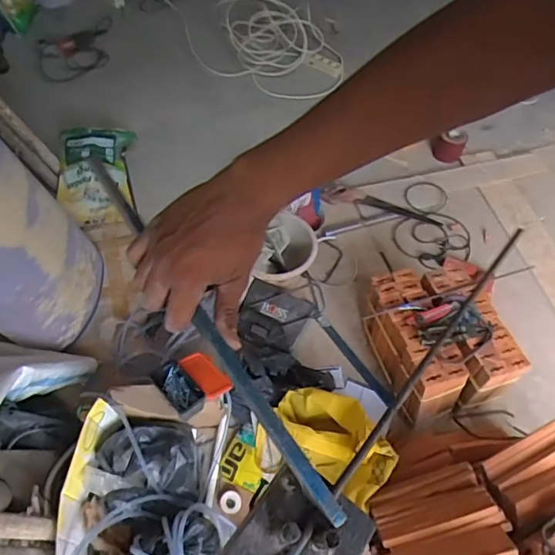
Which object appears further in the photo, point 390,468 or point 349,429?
point 349,429

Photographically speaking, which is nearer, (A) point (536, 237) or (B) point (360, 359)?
(B) point (360, 359)

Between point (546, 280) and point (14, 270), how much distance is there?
5.094 feet

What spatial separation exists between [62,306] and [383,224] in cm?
106.0

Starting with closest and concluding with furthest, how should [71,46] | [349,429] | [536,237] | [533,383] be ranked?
[349,429] < [533,383] < [536,237] < [71,46]

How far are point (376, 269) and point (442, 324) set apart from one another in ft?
1.445

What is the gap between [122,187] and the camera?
177.1cm

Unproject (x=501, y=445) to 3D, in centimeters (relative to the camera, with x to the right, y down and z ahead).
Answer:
(55.7, 41.7, 125.9)

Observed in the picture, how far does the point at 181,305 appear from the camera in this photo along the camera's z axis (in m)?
0.399

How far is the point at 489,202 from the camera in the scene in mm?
1887

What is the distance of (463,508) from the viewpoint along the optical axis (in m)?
1.026

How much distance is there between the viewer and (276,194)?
389 millimetres

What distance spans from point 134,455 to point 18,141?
1032 millimetres

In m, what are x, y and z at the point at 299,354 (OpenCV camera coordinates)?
(0.063, 0.222, 1.450)

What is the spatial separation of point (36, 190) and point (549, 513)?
4.612 ft

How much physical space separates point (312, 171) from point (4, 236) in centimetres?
104.6

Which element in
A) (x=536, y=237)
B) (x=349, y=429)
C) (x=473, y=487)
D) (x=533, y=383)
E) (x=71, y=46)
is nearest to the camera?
(x=473, y=487)

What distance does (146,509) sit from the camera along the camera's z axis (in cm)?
109.4

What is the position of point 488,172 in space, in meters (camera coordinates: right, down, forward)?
(0.762, -0.380, 1.831)

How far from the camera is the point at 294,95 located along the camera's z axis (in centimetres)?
212.0

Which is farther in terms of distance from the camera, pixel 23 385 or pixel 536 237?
pixel 536 237

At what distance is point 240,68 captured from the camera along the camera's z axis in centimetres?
220.9

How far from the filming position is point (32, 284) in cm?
127.8
